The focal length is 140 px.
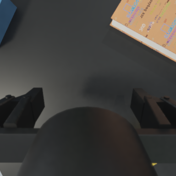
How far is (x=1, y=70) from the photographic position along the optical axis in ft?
0.637

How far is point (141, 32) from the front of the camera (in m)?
0.161

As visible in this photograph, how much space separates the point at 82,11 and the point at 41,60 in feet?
0.288

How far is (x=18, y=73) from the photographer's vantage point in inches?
7.55

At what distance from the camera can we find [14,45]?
19.3cm

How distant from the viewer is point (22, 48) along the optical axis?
0.192 meters

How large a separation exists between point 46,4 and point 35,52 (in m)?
0.069

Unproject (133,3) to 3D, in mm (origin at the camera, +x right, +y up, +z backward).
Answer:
(55, 102, -163)

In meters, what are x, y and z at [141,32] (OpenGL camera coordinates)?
(0.063, 0.066, -0.161)

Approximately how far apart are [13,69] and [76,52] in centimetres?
9.4

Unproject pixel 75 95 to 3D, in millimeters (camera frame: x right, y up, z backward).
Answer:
(-17, -10, -184)

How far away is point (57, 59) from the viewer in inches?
7.39

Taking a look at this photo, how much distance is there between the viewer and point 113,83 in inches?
7.11

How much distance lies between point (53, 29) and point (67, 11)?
0.102 feet

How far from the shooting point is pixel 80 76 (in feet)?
0.605

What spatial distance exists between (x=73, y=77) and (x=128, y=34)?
92 millimetres

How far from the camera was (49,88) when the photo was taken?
0.188 m
